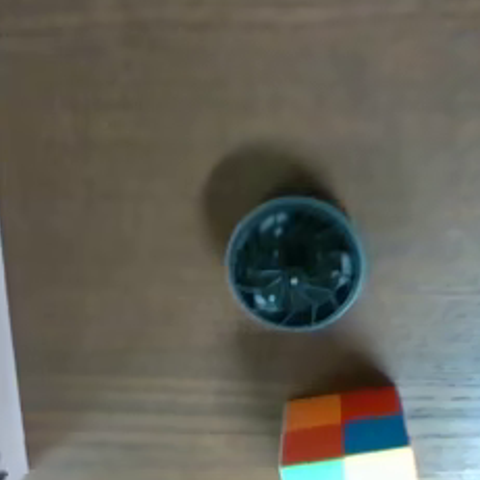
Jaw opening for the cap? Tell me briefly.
I'd say 5.1 cm.
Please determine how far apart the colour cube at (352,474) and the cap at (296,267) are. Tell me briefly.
Somewhere around 8.1 cm.
